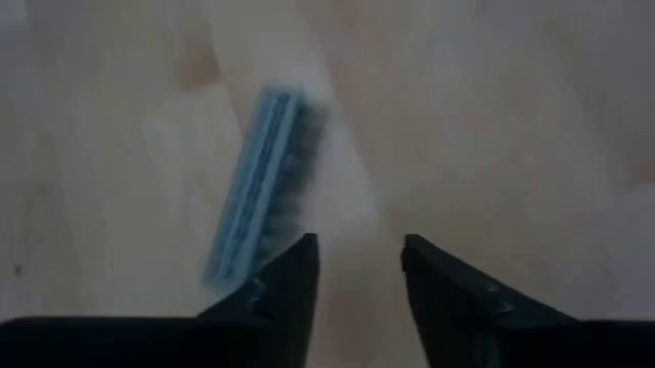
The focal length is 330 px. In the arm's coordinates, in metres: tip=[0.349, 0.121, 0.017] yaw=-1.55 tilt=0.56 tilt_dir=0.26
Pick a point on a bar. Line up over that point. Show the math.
Bar: pixel (256, 184)
Where the gripper would land: (365, 242)
Offset right in the image: about -0.044 m
Offset up in the image: about 0.023 m
Image right, in the arm's axes = (cos(yaw), sin(yaw)) = (cos(-1.55), sin(-1.55)) = (0.021, -1.000)
Image up, in the arm's axes = (-sin(yaw), cos(yaw)) = (1.000, 0.021)
Move = offset right * image right + offset up * image up = -0.044 * (0.021, -1.000) + 0.023 * (1.000, 0.021) = (0.022, 0.044) m
Target = tip + move = (0.349, 0.121) + (0.022, 0.044) = (0.371, 0.165) m
Distance to move = sqrt(0.022^2 + 0.044^2) = 0.049 m
Lined up before moving (within 0.02 m)? 0.049 >= 0.02, so no
